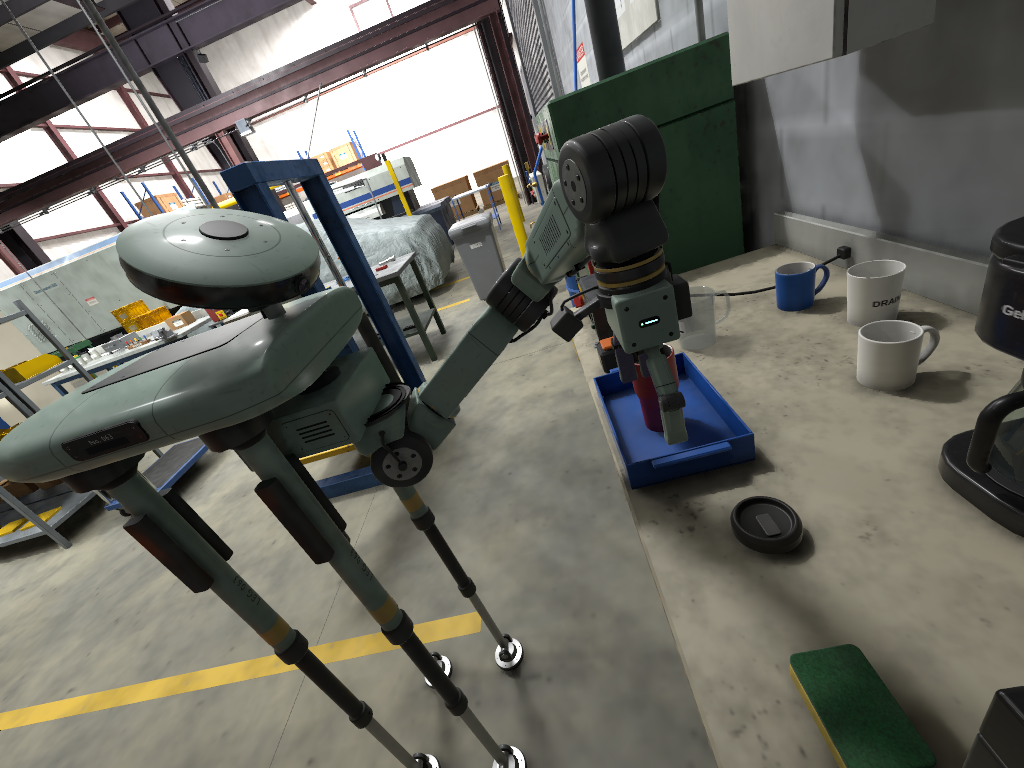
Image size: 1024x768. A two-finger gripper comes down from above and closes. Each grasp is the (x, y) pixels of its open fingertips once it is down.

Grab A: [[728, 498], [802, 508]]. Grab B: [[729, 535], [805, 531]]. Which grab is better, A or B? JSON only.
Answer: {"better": "B", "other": "slips"}

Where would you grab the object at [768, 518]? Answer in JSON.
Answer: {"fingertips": [[727, 527], [806, 535]]}

